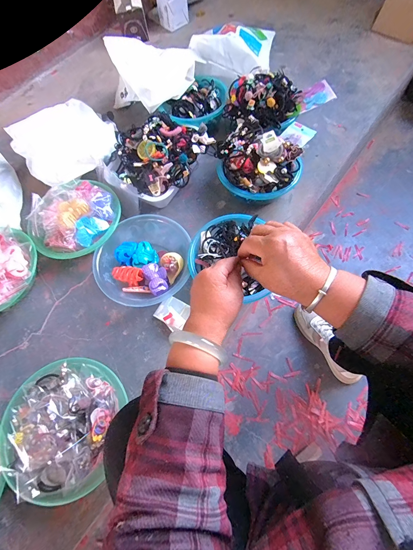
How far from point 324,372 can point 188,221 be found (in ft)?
1.891

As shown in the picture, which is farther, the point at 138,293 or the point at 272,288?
the point at 138,293

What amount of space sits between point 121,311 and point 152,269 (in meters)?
0.131

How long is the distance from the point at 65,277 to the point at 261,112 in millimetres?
713

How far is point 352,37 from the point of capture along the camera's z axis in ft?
3.603

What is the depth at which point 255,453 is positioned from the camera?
0.688 metres

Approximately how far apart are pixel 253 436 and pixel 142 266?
0.534 m

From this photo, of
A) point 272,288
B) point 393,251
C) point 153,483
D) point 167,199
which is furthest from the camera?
point 393,251

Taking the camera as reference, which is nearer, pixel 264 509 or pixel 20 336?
pixel 264 509

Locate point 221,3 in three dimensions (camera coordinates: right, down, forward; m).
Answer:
(0.070, -1.308, 1.279)

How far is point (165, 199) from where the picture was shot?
2.436 feet

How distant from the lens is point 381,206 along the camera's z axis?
96.7 cm

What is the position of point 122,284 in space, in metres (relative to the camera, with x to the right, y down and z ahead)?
(-0.212, 0.024, 0.674)

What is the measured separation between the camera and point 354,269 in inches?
34.43

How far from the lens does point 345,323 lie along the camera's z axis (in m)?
0.289

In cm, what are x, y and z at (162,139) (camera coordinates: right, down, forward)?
(-12.1, -37.7, 73.7)

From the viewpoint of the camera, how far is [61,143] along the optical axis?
79.6 centimetres

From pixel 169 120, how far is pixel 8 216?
1.738 feet

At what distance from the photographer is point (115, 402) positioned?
0.519m

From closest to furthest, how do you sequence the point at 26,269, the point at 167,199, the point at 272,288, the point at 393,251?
the point at 272,288 < the point at 26,269 < the point at 167,199 < the point at 393,251

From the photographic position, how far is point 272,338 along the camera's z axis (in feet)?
2.614

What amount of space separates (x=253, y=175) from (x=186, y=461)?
66.2 cm

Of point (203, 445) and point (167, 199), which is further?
point (167, 199)
